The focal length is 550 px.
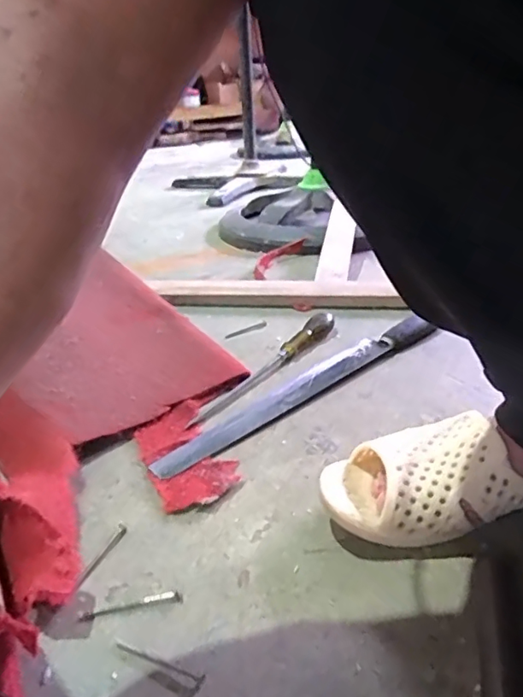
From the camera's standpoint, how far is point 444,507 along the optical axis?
1.336 ft

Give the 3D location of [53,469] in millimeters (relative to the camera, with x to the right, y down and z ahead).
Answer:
(-196, 114, 515)

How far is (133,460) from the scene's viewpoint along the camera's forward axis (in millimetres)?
547

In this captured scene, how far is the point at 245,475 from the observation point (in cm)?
51.1

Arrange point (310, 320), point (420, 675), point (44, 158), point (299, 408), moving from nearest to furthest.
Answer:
1. point (44, 158)
2. point (420, 675)
3. point (299, 408)
4. point (310, 320)

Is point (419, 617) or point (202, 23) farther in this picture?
point (419, 617)

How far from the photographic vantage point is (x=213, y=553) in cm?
43.1

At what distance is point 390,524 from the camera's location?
0.410m

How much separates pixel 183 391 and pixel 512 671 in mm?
414

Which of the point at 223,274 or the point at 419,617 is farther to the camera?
the point at 223,274

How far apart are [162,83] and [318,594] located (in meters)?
0.343

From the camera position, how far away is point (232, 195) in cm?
157.0

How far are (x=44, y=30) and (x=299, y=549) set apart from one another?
0.375m

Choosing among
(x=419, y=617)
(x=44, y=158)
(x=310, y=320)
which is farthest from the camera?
(x=310, y=320)

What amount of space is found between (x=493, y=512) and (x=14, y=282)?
0.367 m

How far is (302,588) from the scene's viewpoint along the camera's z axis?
1.308ft

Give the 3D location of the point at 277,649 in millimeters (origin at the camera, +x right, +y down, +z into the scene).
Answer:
(10, 197, 358)

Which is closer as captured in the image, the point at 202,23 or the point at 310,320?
the point at 202,23

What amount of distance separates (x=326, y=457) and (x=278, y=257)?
58.9 cm

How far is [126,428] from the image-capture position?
57.6 centimetres

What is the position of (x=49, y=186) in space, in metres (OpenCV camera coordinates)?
(-0.090, -0.068, 0.231)

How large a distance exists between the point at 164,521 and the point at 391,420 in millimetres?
255

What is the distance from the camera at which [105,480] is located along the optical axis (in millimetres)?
520
